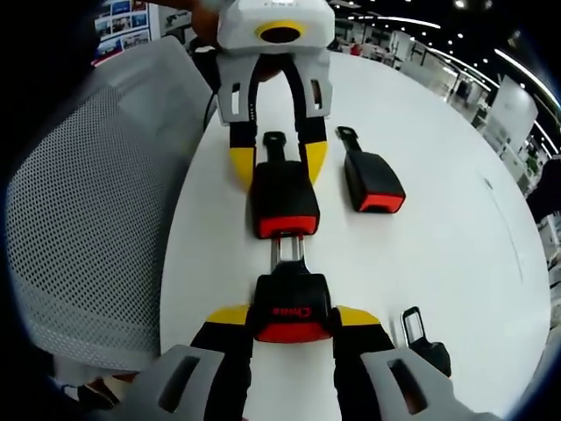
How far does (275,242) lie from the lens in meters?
0.161

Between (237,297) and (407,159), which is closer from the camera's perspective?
(237,297)

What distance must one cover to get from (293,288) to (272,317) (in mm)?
23

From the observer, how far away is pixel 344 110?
309 mm

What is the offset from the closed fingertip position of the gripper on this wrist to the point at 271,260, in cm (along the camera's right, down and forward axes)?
(-1.6, -2.5, 2.6)

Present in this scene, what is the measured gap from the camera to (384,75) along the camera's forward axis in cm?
62.3

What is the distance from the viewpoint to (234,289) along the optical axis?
13.7 centimetres

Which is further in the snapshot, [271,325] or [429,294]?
[429,294]

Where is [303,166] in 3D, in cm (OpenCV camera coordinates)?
(1.7, -4.9, 17.6)

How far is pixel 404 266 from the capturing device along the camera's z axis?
0.150 metres

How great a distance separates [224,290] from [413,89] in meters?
1.029

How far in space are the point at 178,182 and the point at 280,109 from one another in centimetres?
21.4

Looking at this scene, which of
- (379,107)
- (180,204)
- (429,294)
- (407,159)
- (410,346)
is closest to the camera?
(410,346)

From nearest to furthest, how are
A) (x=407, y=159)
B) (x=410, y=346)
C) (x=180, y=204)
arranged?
(x=410, y=346) → (x=180, y=204) → (x=407, y=159)

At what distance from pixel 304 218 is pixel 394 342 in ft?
0.450

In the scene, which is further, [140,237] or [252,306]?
[140,237]

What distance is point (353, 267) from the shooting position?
0.494 feet

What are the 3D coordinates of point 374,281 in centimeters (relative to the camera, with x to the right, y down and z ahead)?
(7.8, 5.7, 14.3)

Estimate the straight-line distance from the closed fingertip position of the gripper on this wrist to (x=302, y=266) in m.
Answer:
0.028

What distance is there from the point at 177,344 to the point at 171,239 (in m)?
0.100

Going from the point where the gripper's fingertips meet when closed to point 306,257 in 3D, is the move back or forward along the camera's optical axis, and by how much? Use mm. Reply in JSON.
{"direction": "forward", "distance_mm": 29}

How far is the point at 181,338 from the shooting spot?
0.361ft

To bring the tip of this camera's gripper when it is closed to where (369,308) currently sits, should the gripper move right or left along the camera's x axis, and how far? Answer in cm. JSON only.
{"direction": "right", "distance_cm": 6.6}

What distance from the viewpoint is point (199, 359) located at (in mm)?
49

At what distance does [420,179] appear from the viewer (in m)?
0.218

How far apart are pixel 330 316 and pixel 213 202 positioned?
15.1 centimetres

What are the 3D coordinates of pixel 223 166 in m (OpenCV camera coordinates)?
(-0.075, -0.061, 0.210)
